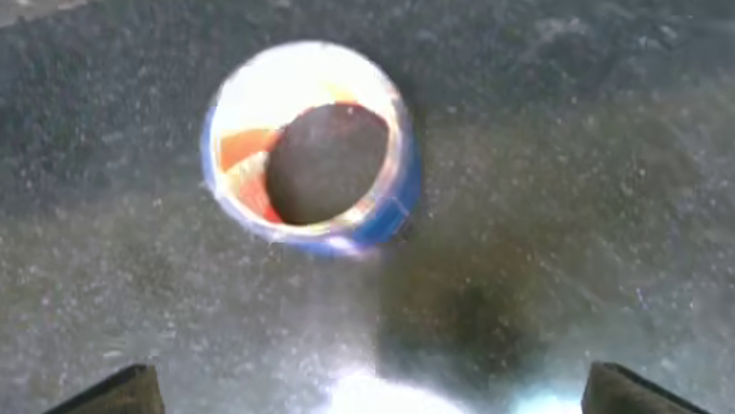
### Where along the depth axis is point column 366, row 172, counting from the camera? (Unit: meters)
about 0.241 meters

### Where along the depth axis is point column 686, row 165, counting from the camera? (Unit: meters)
about 0.207 meters

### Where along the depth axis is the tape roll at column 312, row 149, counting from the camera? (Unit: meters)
about 0.249 meters

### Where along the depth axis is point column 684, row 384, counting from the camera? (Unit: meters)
about 0.189 meters

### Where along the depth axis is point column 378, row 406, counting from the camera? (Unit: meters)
about 0.213 meters

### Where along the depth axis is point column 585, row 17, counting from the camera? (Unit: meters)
about 0.232 meters

